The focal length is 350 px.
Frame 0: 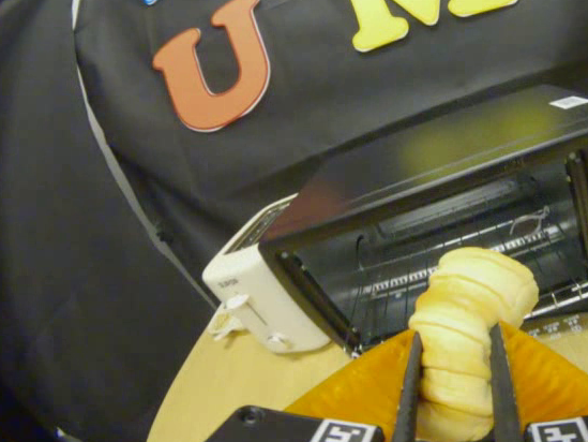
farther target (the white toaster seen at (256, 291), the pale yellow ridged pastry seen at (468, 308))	the white toaster
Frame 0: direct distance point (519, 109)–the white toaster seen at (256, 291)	34.8 cm
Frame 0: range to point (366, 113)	64.2 cm
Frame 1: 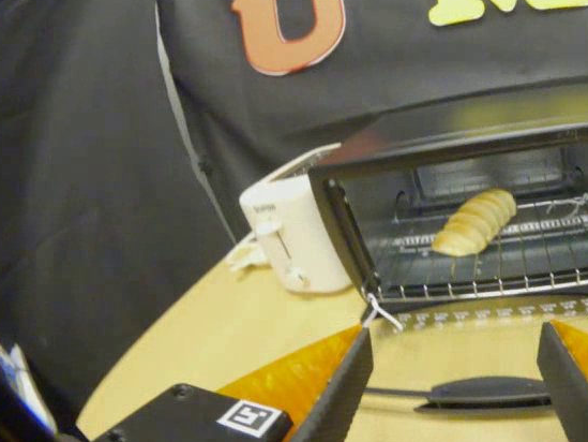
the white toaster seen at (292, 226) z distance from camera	38.2 cm
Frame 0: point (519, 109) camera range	27.1 cm
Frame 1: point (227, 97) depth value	84.9 cm
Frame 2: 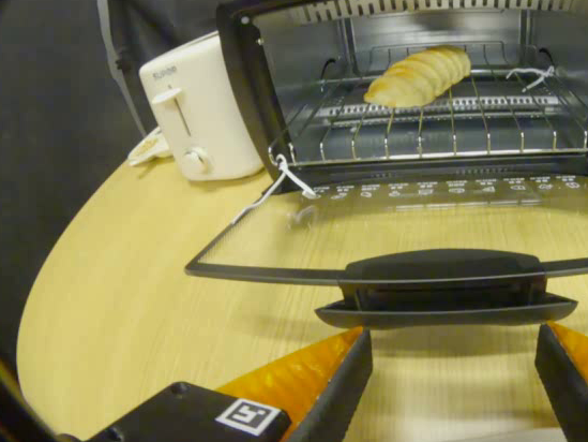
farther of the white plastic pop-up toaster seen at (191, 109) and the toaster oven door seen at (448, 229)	the white plastic pop-up toaster
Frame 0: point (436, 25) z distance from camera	53.1 cm
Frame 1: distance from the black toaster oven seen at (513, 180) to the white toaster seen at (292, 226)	29.7 cm
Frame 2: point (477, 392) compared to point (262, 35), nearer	point (477, 392)
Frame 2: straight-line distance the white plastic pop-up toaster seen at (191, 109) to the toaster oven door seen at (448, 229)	24.8 cm
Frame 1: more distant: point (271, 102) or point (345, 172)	point (271, 102)
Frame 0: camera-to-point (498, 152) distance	20.5 cm
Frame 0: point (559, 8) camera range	40.9 cm
